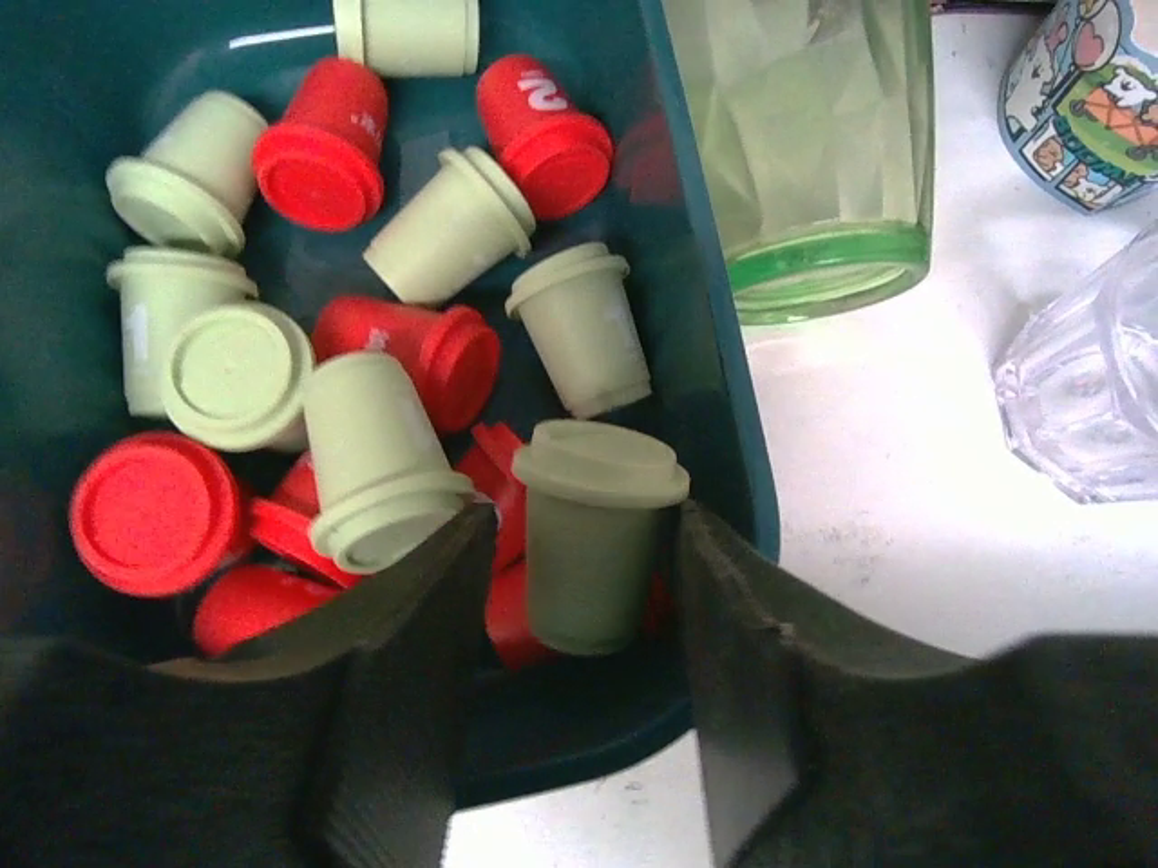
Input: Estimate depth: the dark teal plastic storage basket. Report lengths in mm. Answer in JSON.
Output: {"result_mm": 200}
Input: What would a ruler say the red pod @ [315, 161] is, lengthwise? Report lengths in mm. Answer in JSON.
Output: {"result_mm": 49}
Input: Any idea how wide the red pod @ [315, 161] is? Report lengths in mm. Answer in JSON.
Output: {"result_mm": 33}
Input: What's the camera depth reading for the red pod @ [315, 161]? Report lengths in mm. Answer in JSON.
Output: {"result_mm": 194}
